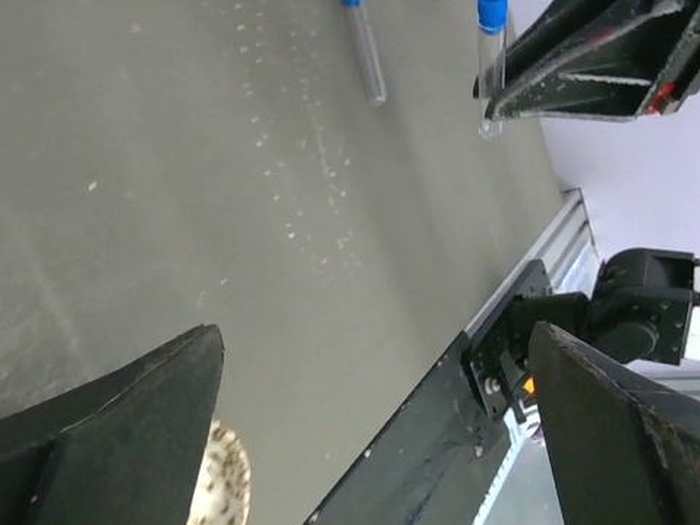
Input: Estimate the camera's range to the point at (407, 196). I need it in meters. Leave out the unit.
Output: 0.416
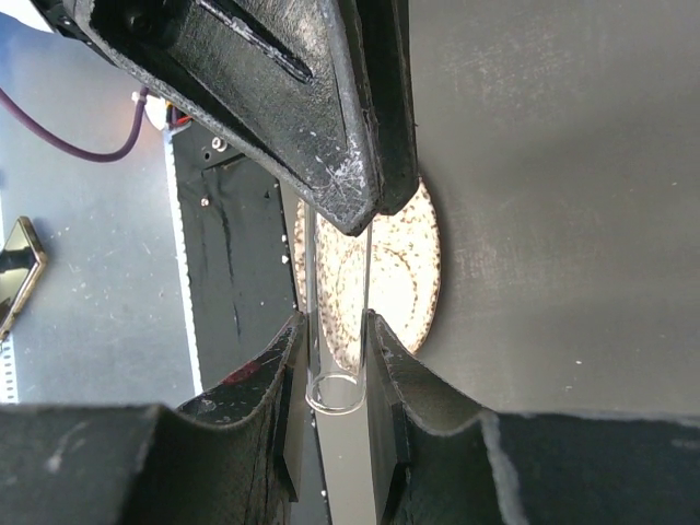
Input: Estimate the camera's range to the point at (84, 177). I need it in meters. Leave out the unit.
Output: 0.484
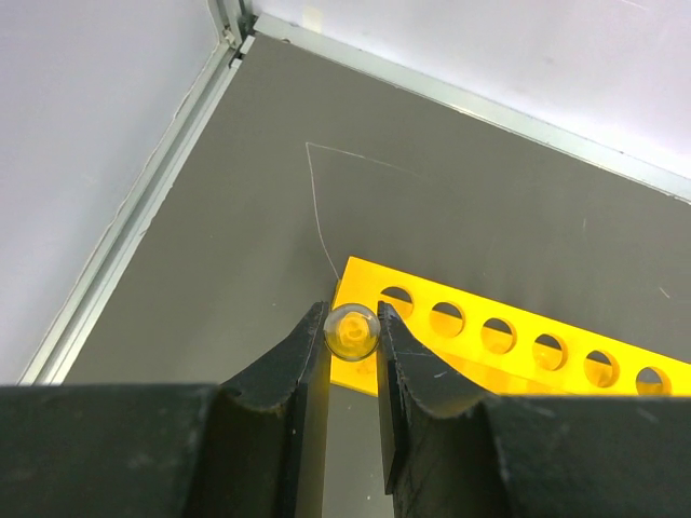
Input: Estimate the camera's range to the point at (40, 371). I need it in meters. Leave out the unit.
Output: 0.315
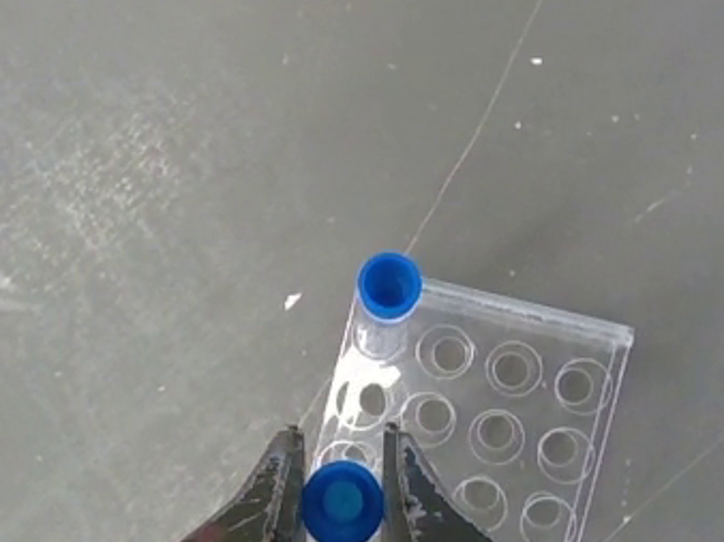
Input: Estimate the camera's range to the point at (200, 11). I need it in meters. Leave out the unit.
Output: 0.286
